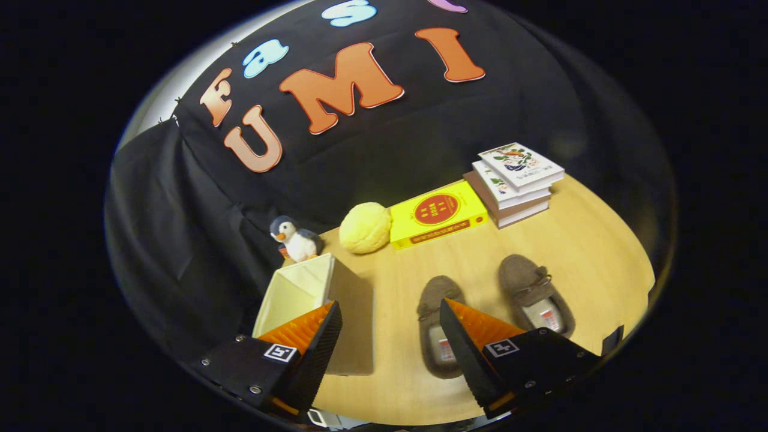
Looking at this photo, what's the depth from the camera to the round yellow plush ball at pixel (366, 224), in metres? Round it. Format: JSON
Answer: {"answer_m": 0.50}
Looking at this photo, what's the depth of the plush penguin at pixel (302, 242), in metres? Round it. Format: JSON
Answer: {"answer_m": 0.62}
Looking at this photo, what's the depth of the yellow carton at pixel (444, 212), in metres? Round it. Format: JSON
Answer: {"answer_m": 0.50}
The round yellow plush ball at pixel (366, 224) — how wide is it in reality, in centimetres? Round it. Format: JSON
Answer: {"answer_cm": 13}
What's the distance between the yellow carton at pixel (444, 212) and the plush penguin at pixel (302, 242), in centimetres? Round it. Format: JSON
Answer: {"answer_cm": 47}
